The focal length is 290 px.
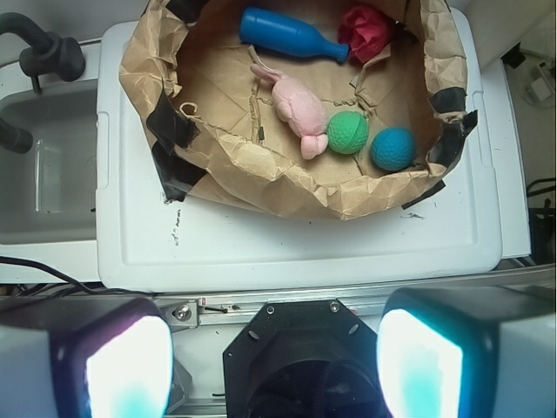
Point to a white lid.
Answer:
[287, 243]

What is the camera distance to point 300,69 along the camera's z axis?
0.32 metres

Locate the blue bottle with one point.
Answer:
[289, 36]

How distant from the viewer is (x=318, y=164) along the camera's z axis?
0.30 metres
